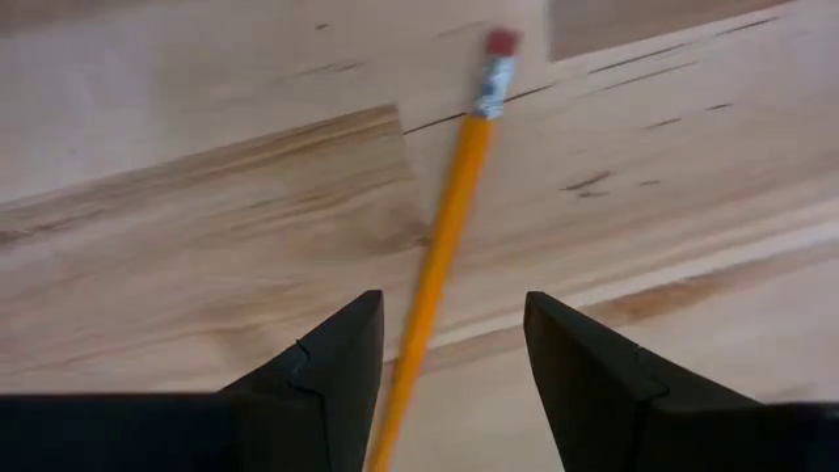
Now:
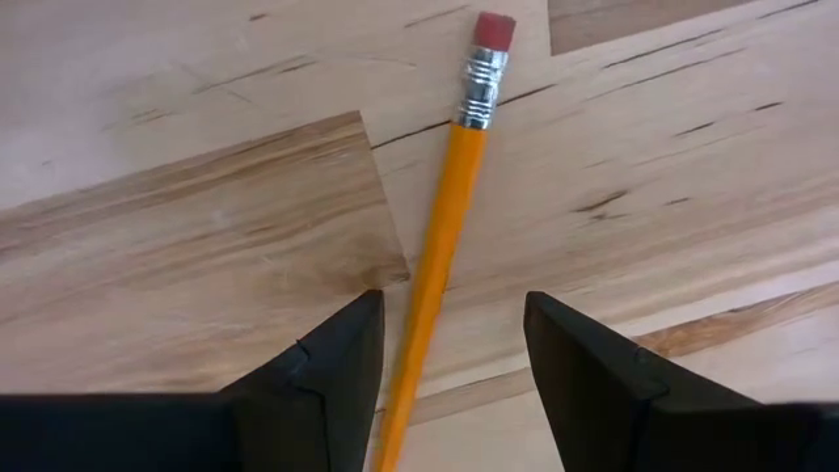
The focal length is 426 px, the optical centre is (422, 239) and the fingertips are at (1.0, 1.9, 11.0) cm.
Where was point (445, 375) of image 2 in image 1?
[454, 329]
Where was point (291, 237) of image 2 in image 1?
[336, 205]
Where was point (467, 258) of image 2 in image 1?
[476, 228]
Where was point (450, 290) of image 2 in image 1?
[459, 256]
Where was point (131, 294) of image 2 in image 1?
[201, 251]
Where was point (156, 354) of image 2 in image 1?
[211, 306]
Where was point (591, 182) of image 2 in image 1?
[579, 165]
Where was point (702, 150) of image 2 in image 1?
[669, 141]
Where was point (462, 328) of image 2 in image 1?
[468, 288]
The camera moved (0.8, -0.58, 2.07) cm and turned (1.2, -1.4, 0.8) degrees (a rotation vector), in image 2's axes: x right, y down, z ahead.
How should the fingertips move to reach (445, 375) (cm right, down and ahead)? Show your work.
Match in image 1: (454, 329)
Lens distortion: small
Without the rotation = (454, 329) rotated by (-1.2, 1.4, -0.8) degrees = (466, 338)
Parallax in y = 338 − 375 = -37 px
Pixels from centre = 338 − 239 = 99 px
Depth = (focal length × move down − pixels from centre × move ahead) ÷ parallax = (426 × (-0.58) − 99 × 2.07) ÷ (-37) = (-247.08 − 204.93) ÷ (-37) = -452.01 ÷ (-37) = 12.2 cm
Right of the camera = (x − centre x) × depth ÷ focal length = (445 − 422) × 12.2 ÷ 426 = 0.7 cm
Down from the camera = (y − centre y) × depth ÷ focal length = (375 − 239) × 12.2 ÷ 426 = 3.9 cm
Offset = (right, down, depth) − fingertips = (0.7, 3.9, 12.2) − (1.0, 1.9, 11.0) = (-0.3, 2.0, 1.2) cm
Between the fingers? no
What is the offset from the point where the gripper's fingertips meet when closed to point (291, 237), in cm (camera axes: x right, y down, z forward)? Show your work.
Match in image 1: (336, 205)
Lens distortion: small
Without the rotation = (336, 205) rotated by (-1.2, 1.4, -0.8) degrees = (346, 215)
Parallax in x = 346 − 291 = 55 px
Pixels from centre = 346 − 422 = -76 px
Depth = (focal length × move right − pixels from centre × move ahead) ÷ parallax = (426 × 0.8 − (-76) × 2.07) ÷ 55 = (340.8 − (-157.32)) ÷ 55 = 498.12 ÷ 55 = 9.1 cm
Right of the camera = (x − centre x) × depth ÷ focal length = (291 − 422) × 9.1 ÷ 426 = -2.8 cm
Down from the camera = (y − centre y) × depth ÷ focal length = (237 − 239) × 9.1 ÷ 426 = 0.0 cm
Offset = (right, down, depth) − fingertips = (-2.8, 0.0, 9.1) − (1.0, 1.9, 11.0) = (-3.8, -1.9, -1.9) cm
Between the fingers? no
